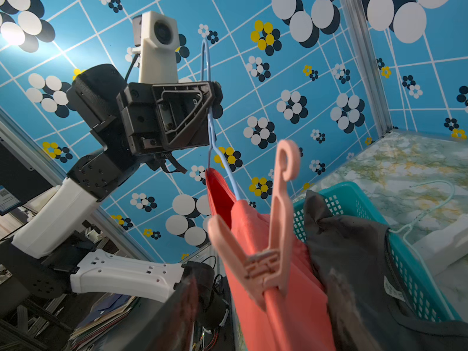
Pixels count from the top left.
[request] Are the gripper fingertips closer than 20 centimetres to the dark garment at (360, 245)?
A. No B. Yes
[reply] A
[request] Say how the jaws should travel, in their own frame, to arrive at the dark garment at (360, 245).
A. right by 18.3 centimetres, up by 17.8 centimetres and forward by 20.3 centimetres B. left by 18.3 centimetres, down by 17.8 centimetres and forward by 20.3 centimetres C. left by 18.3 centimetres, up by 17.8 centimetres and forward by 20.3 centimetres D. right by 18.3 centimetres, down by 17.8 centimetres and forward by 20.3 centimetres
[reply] D
